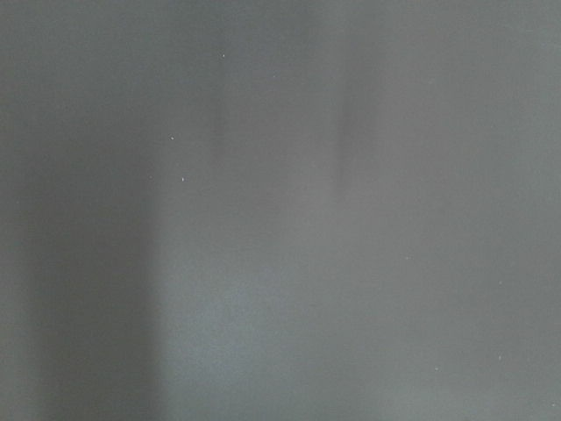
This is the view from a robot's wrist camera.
Find the depth of point (224, 381). Reply in plain English.
About 33.9cm.

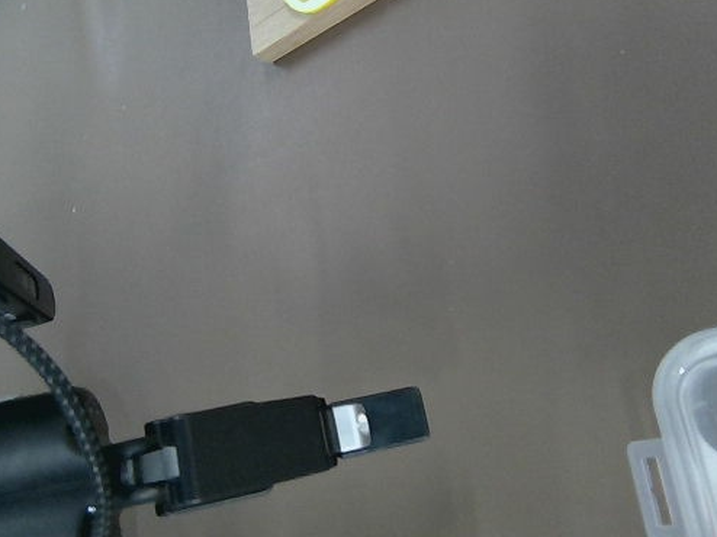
Find the depth of point (32, 398). Reply in plain English.
About 20.6cm.

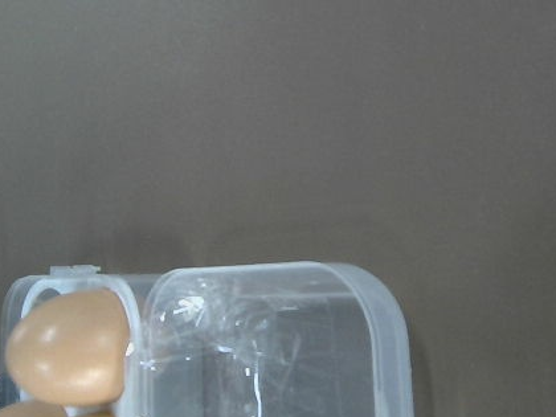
Find the depth of point (142, 152). Reply in plain English.
About 29.5cm.

